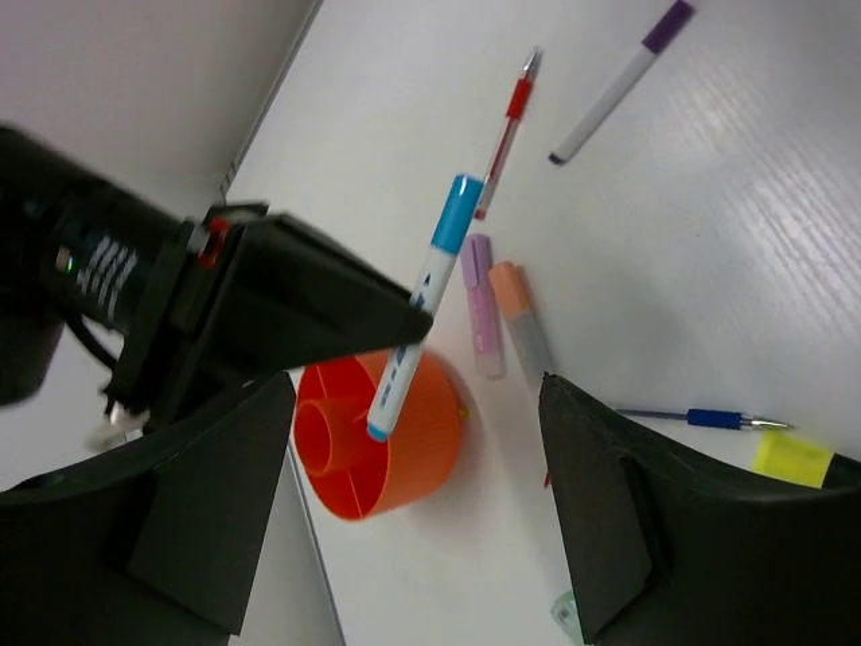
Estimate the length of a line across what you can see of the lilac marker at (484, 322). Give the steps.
Physical span: about 12.2 cm
Endpoints: (473, 233), (491, 379)
Apparent span = sqrt((491 - 473)^2 + (379 - 233)^2) = 147 px
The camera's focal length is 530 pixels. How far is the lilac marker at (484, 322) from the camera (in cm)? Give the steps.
Distance from the camera = focal length * physical span / apparent span = 530 * 12.2 / 147 = 44.0 cm
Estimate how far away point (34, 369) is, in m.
0.248
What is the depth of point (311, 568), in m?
0.722
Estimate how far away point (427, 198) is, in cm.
49.8
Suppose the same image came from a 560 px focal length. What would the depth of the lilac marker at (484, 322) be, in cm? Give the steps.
Distance from the camera = focal length * physical span / apparent span = 560 * 12.2 / 147 = 46.5 cm
